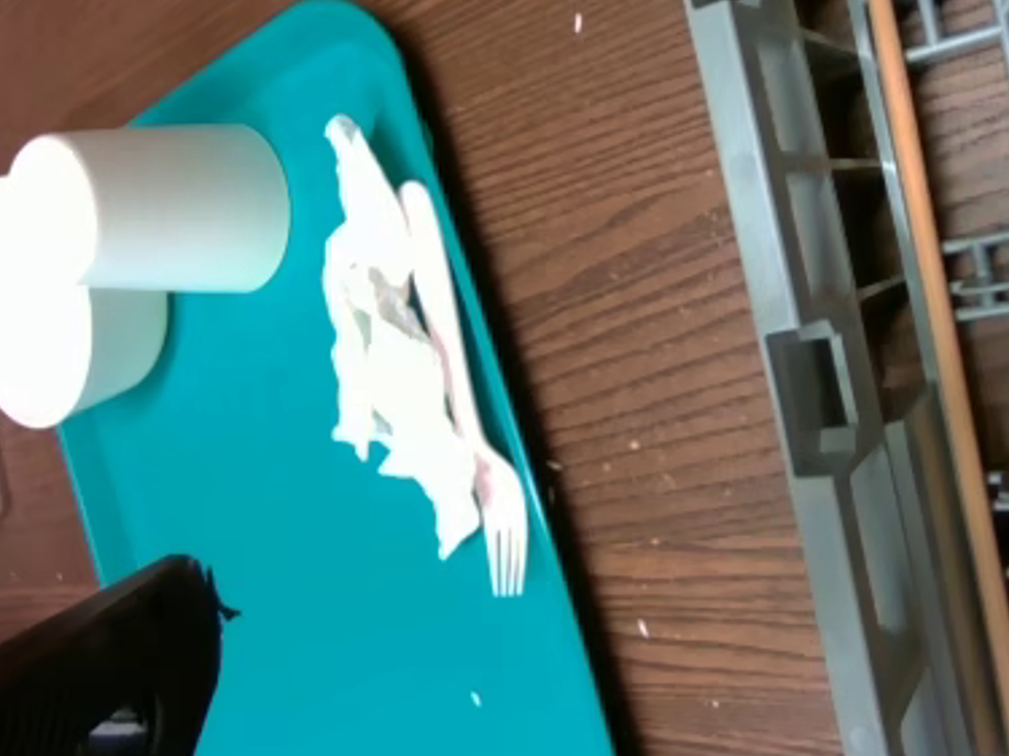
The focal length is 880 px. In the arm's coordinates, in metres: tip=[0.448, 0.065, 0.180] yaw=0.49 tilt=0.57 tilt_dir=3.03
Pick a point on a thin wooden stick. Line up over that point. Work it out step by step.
Thin wooden stick: pixel (937, 313)
Where the gripper would land: (853, 402)
Offset right in the image ≈ 0.006 m
Offset up in the image ≈ 0.011 m
Image right, in the arm's axes = (cos(yaw), sin(yaw)) = (cos(0.49), sin(0.49)) = (0.882, 0.471)
Image up, in the arm's axes = (-sin(yaw), cos(yaw)) = (-0.471, 0.882)
Move = offset right × image right + offset up × image up = 0.006 × (0.882, 0.471) + 0.011 × (-0.471, 0.882) = (0.000, 0.013) m
Goal = tip + move = (0.448, 0.065) + (0.000, 0.013) = (0.448, 0.078) m
Distance to move = √(0.000² + 0.013²) = 0.013 m
Lined up before moving (within 0.02 m)? 0.013 < 0.02, so yes
